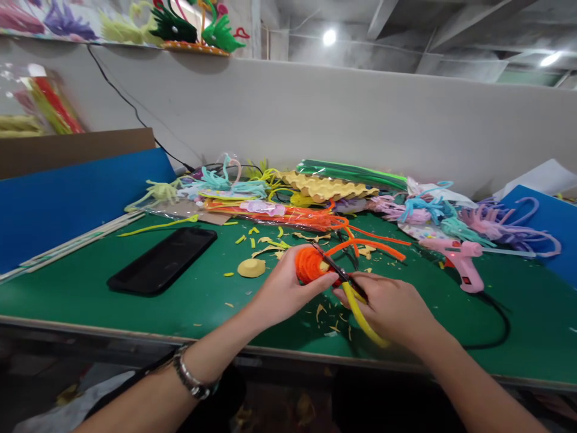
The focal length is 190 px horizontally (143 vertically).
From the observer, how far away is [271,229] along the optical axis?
432 millimetres

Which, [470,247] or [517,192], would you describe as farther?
[517,192]

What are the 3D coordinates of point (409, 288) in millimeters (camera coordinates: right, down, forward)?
(142, 111, 211)

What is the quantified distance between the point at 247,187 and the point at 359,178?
30.5 cm

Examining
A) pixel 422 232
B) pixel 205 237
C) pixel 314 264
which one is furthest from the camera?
pixel 422 232

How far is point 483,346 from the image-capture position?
23.6 cm

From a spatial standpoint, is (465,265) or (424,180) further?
(424,180)

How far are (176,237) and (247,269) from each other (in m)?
0.17

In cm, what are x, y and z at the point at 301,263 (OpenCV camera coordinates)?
(1.6, 7.2, 22.0)

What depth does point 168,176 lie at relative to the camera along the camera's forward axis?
0.56 metres

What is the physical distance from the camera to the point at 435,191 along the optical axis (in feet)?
1.54

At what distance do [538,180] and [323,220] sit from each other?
1.762 feet

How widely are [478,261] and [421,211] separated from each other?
0.18m

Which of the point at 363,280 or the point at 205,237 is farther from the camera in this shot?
the point at 205,237

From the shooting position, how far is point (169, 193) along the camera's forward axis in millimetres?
502

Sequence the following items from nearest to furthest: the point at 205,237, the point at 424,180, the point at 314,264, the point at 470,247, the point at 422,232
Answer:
1. the point at 314,264
2. the point at 470,247
3. the point at 205,237
4. the point at 422,232
5. the point at 424,180

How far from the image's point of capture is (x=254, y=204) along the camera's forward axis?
462 millimetres

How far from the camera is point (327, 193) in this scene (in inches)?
17.68

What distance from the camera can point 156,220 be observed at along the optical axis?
450mm

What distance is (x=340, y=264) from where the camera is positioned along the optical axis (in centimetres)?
35.9

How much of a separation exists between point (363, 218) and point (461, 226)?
21.7 centimetres

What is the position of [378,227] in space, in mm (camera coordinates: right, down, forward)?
(229, 37, 464)

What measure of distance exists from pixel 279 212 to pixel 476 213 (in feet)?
1.58
